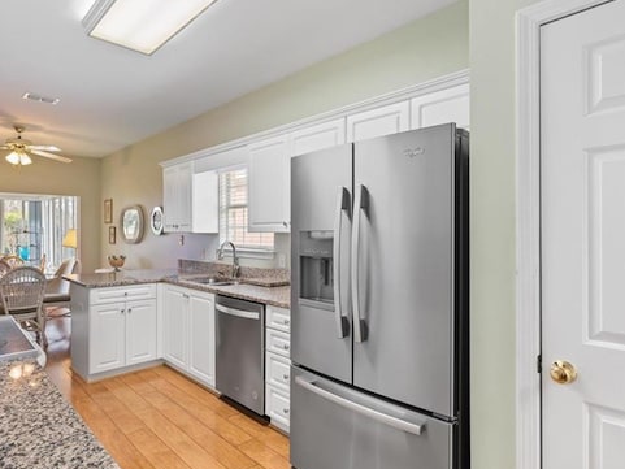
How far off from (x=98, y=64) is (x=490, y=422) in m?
3.55

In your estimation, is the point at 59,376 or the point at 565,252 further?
the point at 59,376

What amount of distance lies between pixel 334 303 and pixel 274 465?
1146 millimetres

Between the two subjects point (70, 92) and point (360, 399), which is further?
point (70, 92)

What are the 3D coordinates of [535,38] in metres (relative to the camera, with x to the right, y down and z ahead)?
(0.74, -0.65, 1.38)

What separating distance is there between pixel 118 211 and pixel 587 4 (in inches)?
260

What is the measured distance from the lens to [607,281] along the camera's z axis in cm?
127

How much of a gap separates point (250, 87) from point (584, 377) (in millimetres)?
3415

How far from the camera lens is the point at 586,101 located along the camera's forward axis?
1.29 metres

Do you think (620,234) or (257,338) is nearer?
(620,234)

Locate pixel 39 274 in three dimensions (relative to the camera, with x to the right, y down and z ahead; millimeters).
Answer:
(-2943, 433, 4195)

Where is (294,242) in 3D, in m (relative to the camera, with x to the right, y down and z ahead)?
(-0.11, 0.04, 2.27)

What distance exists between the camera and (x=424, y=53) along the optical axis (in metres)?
2.61

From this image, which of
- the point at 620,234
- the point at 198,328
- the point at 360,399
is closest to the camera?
the point at 620,234

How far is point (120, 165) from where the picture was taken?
6499 mm

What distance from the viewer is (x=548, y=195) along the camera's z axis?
4.48 ft

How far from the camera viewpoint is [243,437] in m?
2.68

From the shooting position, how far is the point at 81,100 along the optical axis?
13.3 ft

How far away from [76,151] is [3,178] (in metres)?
1.15

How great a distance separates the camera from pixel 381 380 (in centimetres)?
181

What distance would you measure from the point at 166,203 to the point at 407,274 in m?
3.68

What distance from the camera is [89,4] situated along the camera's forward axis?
2.33 metres

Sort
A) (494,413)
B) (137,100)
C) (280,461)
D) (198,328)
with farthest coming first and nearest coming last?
(137,100), (198,328), (280,461), (494,413)
